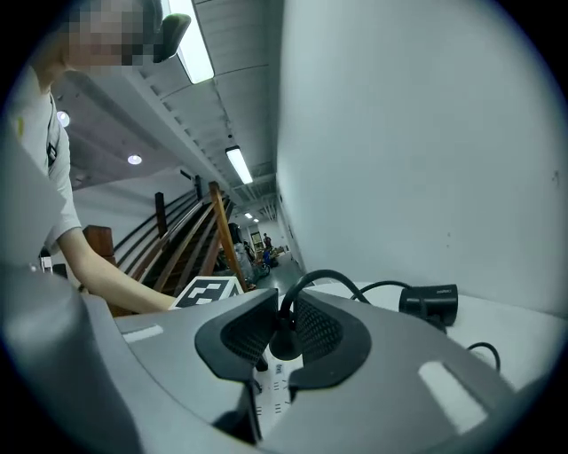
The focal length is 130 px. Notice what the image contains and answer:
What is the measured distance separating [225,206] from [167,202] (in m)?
1.652

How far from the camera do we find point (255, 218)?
513.8 cm

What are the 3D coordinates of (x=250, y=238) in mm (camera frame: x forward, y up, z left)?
(4926, -492, 1322)

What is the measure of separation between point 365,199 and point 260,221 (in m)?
4.946

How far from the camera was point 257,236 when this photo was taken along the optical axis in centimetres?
502.8

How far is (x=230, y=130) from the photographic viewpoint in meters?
1.620

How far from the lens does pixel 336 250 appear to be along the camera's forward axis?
89.6 centimetres

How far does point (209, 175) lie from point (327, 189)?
7.708ft

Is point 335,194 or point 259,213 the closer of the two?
point 335,194

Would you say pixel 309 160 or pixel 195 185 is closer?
pixel 309 160

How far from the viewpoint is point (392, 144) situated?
10.50 inches

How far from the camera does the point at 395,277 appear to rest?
37.7 centimetres

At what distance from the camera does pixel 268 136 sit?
201.9 cm

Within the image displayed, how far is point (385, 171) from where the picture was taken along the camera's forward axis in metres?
0.326

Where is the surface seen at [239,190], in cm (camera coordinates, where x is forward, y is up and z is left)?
(369.1, 101.9, 135.3)

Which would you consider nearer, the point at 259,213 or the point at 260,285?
the point at 260,285

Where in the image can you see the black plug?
[285,345]

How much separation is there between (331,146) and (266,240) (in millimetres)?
4615
